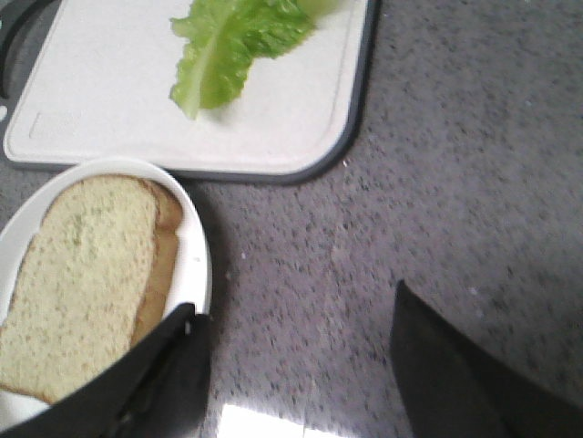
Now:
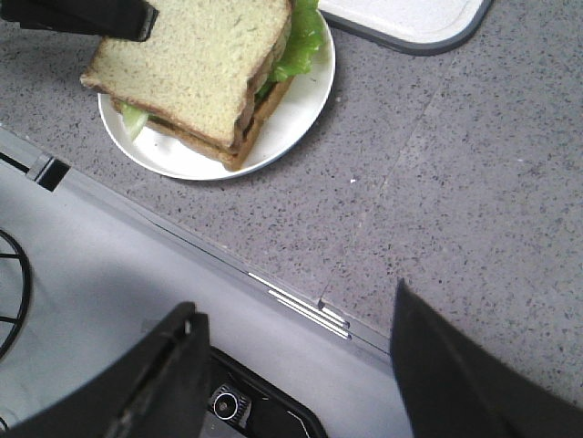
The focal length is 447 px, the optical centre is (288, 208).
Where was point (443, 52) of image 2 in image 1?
[329, 168]
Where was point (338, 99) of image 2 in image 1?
[228, 276]
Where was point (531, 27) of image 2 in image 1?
[425, 95]
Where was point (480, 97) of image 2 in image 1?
[391, 213]
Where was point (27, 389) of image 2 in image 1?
out of view
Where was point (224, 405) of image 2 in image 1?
out of view
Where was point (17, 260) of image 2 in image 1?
out of view
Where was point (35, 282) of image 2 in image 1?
out of view
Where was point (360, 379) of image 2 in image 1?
out of view
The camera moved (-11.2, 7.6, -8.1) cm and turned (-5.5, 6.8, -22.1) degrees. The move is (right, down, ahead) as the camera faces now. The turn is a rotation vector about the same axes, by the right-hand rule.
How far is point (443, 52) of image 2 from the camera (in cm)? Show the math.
In image 1: (329, 168)
Lens distortion: small
Without the rotation = (329, 168) rotated by (5.5, -6.8, 22.1) degrees = (298, 134)
Shift in x = 298 - 443 = -145 px
Pixels from centre = 298 - 288 = 10 px
Depth = (focal length * move right - pixels from centre * move ahead) / shift = (447 * (-11.2) - 10 * (-8.1)) / (-145) = (-5006.4 - (-81)) / (-145) = -4925.4 / (-145) = 34.0 cm
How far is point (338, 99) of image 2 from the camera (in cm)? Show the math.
In image 1: (228, 276)
Lens distortion: small
Without the rotation = (228, 276) rotated by (5.5, -6.8, 22.1) degrees = (161, 197)
Shift in x = 161 - 338 = -177 px
Pixels from centre = 161 - 288 = -127 px
Depth = (focal length * move right - pixels from centre * move ahead) / shift = (447 * (-11.2) - (-127) * (-8.1)) / (-177) = (-5006.4 - 1028.7) / (-177) = -6035.1 / (-177) = 34.1 cm
